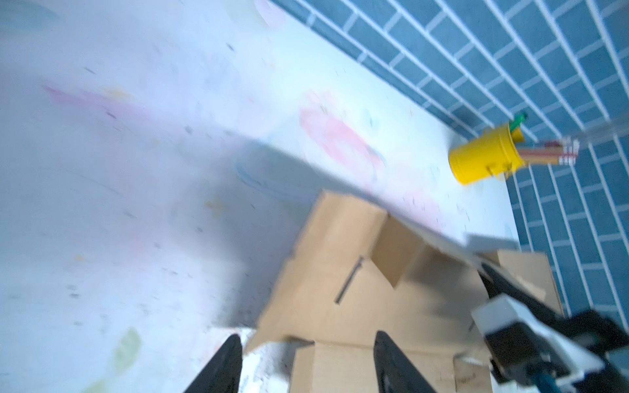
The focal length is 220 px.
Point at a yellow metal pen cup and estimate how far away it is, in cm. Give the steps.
Location: (488, 157)
Edge pixels: (481, 136), (495, 175)
Apparent span = √((495 − 481)² + (175 − 136)²) = 41 px
Real span ≈ 8.7 cm
Distance = focal length × real span / apparent span = 220 × 8.7 / 41 = 46.7 cm
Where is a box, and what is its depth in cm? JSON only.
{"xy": [370, 276], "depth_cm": 22.8}
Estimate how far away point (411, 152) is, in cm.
46.1
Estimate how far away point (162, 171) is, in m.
0.222
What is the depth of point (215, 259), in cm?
22.7
